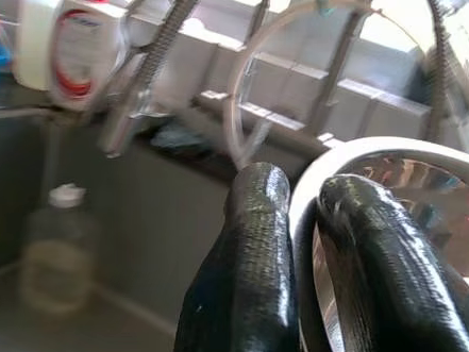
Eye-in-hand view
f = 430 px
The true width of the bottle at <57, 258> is 7.9 centimetres.
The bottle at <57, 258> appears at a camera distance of 52.5 centimetres.
